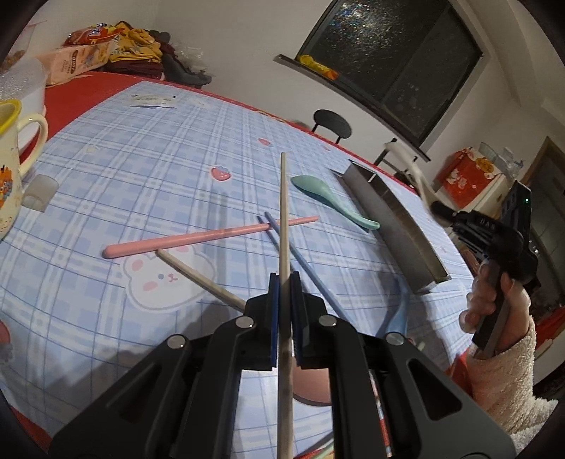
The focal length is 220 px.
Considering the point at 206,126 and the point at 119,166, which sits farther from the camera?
the point at 206,126

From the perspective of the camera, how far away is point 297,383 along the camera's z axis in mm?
113

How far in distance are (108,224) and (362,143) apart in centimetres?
162.1

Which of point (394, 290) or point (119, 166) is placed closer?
point (119, 166)

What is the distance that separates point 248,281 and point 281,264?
0.167ft

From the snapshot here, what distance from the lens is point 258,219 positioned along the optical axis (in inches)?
8.50

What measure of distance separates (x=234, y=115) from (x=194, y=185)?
0.904 feet

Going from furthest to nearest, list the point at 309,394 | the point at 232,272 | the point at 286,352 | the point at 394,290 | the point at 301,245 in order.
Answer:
the point at 394,290 > the point at 301,245 > the point at 232,272 > the point at 309,394 > the point at 286,352

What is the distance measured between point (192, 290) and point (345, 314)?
0.130 meters

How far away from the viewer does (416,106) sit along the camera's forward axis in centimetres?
137.2

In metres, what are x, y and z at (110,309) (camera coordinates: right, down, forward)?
(-0.103, 0.050, 0.093)

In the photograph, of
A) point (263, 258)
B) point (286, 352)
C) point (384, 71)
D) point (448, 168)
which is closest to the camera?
point (286, 352)

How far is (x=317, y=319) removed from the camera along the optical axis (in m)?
0.080

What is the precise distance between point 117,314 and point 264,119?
1.619ft

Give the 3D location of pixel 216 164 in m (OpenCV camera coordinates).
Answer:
(-0.080, -0.076, 0.248)

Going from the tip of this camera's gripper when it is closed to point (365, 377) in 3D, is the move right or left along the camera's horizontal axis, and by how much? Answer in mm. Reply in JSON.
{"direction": "right", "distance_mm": 24}

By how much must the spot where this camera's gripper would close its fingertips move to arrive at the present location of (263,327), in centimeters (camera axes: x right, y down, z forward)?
(-0.7, 0.4, -5.2)

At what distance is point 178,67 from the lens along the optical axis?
0.638 m

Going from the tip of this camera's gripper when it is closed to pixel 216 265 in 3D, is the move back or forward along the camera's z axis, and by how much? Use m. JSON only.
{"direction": "forward", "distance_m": 0.026}

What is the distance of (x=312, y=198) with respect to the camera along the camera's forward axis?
300 mm

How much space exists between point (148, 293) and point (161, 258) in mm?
30

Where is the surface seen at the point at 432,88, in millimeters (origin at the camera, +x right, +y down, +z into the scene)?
(1267, -1173, 1226)

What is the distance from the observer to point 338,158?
0.519m

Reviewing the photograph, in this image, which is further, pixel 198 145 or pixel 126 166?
pixel 198 145

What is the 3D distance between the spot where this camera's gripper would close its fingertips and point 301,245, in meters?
0.093

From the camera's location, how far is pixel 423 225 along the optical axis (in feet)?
1.754

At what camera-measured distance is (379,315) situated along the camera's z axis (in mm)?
201
